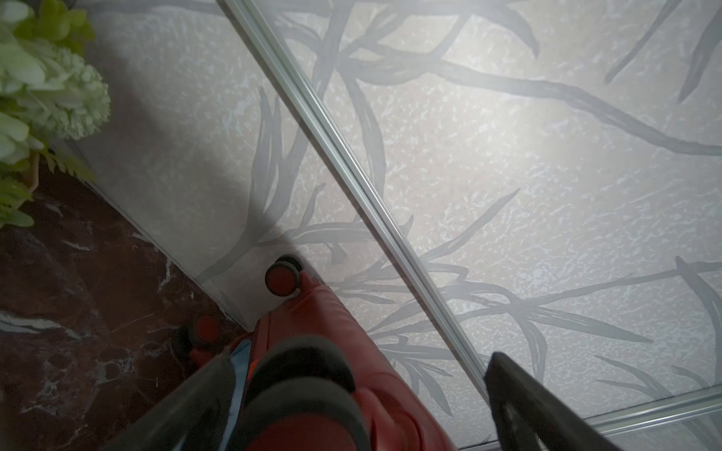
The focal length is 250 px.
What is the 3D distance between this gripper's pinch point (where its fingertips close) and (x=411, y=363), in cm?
59.0

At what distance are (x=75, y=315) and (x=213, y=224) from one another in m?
0.207

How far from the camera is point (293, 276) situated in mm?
454

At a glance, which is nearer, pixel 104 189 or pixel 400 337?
pixel 104 189

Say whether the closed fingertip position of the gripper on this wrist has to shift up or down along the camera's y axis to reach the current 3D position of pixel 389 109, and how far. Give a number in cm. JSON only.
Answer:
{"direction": "up", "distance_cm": 20.8}

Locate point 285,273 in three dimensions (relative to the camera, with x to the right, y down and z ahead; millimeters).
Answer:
(-132, 83, 453)

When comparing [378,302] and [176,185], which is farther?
[378,302]

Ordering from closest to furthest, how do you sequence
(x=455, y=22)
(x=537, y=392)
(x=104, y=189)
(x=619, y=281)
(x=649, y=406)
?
(x=537, y=392)
(x=455, y=22)
(x=104, y=189)
(x=619, y=281)
(x=649, y=406)

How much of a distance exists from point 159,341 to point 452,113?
1.849ft

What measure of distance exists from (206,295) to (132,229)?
16.8 cm

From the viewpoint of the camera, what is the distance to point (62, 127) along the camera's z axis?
7.61 inches

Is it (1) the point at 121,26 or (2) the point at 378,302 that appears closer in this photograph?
(1) the point at 121,26

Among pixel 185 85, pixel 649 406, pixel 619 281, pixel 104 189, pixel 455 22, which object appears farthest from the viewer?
pixel 649 406

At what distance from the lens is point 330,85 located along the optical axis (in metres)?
0.363

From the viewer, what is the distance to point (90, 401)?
315 millimetres

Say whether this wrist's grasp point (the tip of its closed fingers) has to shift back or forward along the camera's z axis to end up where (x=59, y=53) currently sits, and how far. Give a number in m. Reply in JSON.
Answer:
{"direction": "forward", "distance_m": 0.066}

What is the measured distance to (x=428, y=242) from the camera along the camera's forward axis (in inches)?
18.29

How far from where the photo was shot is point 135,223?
457 mm

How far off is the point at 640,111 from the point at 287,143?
20.22 inches

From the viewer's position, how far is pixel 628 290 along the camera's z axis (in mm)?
481

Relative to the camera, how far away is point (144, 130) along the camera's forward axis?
403 mm

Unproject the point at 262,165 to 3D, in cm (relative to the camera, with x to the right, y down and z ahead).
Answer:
(-16.1, -9.1, 41.9)

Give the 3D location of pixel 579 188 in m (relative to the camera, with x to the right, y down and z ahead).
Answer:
(0.355, -0.053, 0.408)

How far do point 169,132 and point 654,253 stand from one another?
84.8 cm

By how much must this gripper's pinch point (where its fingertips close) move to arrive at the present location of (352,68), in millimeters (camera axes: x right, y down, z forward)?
(-11, -253, 258)

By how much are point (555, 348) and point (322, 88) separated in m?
0.679

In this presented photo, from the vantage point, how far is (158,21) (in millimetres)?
339
